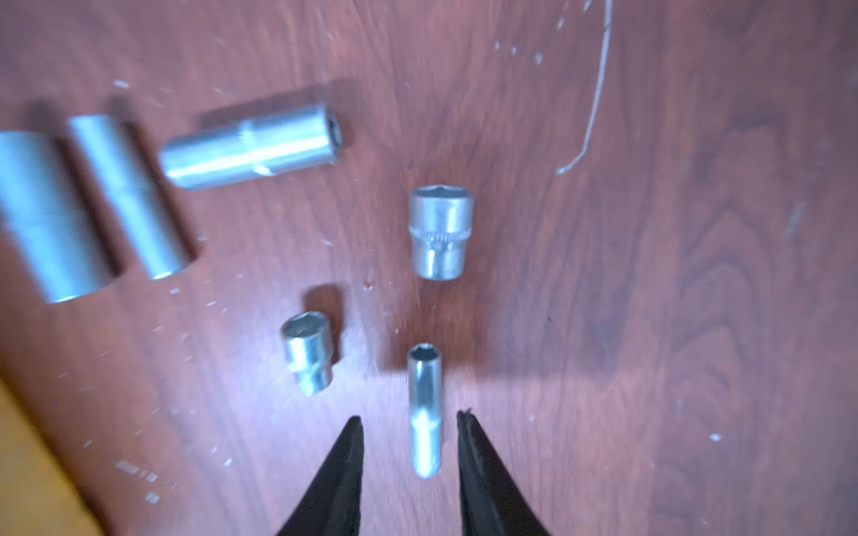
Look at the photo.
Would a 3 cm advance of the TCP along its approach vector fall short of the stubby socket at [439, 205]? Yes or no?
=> No
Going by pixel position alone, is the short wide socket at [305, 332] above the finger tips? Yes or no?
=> Yes
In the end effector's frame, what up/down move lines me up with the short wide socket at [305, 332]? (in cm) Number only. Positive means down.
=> -2.7
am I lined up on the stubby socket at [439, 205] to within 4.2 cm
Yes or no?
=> No
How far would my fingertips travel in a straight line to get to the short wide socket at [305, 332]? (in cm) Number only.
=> 4.8
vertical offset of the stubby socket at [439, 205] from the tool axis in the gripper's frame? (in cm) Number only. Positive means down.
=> -6.6
